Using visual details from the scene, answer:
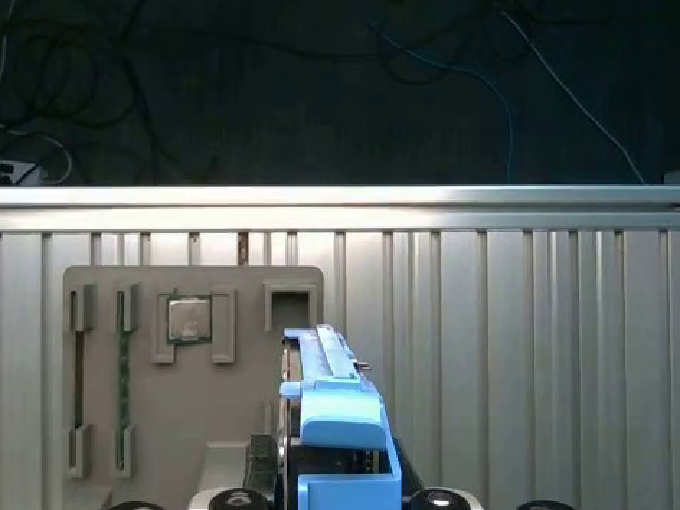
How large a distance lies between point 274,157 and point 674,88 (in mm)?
975

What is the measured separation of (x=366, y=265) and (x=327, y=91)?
918mm

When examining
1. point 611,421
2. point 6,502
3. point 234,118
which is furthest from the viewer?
point 234,118

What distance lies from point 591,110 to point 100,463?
4.360 feet

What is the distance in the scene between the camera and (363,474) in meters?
0.12

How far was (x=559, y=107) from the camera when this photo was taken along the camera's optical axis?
137.4 cm

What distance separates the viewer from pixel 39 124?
123.1 centimetres

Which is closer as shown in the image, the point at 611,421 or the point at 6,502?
the point at 6,502

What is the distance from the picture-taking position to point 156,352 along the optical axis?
43.7 centimetres

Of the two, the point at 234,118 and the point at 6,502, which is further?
the point at 234,118

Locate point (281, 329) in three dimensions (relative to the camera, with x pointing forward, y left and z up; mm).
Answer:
(456, 47, -59)

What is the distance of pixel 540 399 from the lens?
1.620ft

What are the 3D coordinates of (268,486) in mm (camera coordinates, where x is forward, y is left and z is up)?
(122, 15, -49)

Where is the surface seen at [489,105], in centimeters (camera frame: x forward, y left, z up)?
(135.5, -34.8, 35.1)

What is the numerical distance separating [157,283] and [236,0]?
103.5 centimetres

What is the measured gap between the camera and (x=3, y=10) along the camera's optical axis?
1.22 meters

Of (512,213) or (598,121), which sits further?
(598,121)

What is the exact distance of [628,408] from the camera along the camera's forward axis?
1.652 ft

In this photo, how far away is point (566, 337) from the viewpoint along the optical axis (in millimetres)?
497

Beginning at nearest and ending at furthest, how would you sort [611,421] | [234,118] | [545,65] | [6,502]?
[6,502], [611,421], [234,118], [545,65]

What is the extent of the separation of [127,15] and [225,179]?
44.0cm

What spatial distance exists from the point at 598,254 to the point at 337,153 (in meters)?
0.87

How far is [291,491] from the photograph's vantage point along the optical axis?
0.12 metres
